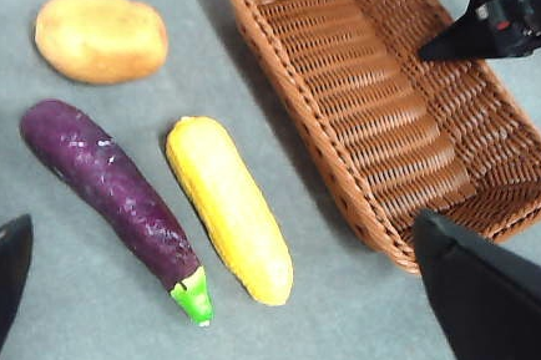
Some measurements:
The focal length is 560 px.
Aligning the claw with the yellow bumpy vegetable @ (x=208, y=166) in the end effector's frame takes 11 mm left and 86 mm down.
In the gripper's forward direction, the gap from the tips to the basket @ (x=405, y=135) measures 324 mm.
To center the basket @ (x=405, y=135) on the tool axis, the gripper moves 151 mm right and 109 mm down.
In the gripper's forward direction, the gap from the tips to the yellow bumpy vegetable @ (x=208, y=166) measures 216 mm.
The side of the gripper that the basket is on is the right.
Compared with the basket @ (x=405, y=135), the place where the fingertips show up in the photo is lower.
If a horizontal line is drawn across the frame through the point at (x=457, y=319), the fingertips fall above it.
